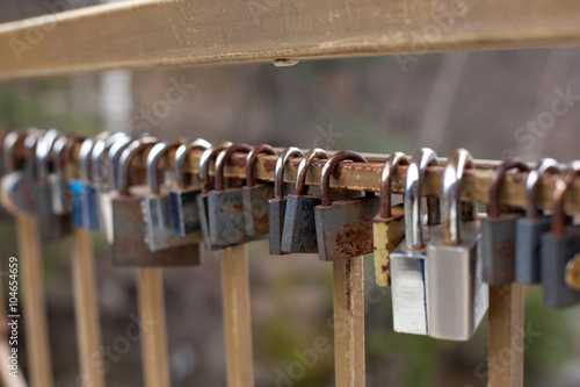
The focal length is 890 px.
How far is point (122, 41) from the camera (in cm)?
50.3
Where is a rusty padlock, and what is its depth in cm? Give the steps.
Location: (388, 222)
Endpoints: (382, 285), (394, 152)
Span in the image = sqrt((394 - 382)^2 + (285 - 152)^2) = 134 px
True span: about 6.3 cm
Depth = focal length * true span / span in the image = 890 * 6.3 / 134 = 41.8 cm
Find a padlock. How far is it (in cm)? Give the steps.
Location: (456, 263)
Endpoints: (454, 339), (458, 149)
Span in the image = sqrt((458 - 454)^2 + (339 - 149)^2) = 190 px
True span: about 8.5 cm
Depth = focal length * true span / span in the image = 890 * 8.5 / 190 = 39.8 cm
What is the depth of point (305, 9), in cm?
40.3
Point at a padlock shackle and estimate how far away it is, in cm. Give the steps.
Location: (415, 196)
Endpoints: (411, 249), (422, 148)
Span in the image = sqrt((422 - 411)^2 + (249 - 148)^2) = 102 px
True span: about 4.7 cm
Depth = focal length * true span / span in the image = 890 * 4.7 / 102 = 41.0 cm
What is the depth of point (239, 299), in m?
0.527
